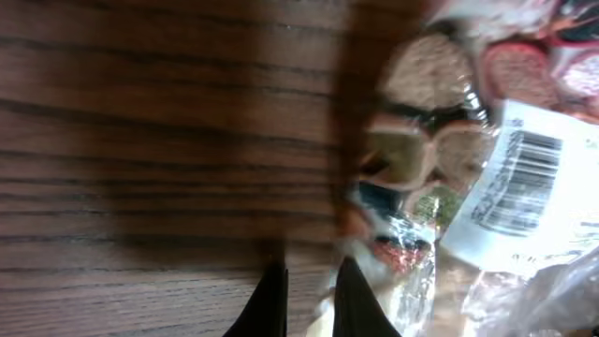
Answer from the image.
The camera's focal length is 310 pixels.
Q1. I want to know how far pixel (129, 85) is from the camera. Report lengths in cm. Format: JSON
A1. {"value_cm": 6.2}

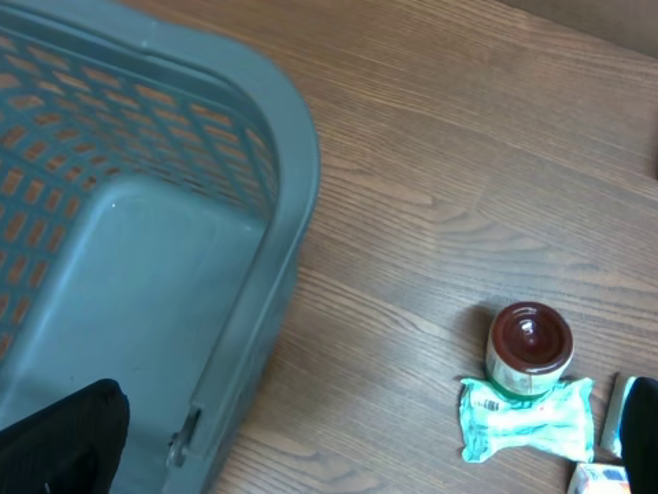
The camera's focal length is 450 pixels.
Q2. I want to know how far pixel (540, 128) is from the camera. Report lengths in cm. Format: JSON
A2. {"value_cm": 47.7}

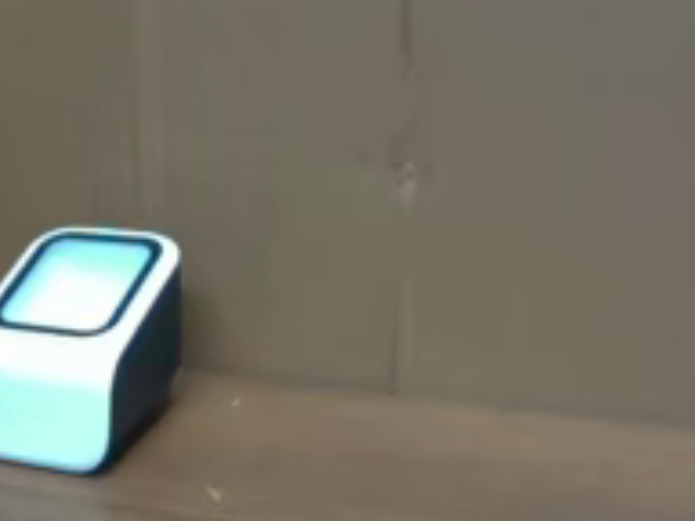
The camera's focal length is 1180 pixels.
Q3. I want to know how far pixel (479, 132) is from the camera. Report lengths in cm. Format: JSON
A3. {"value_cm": 61.2}

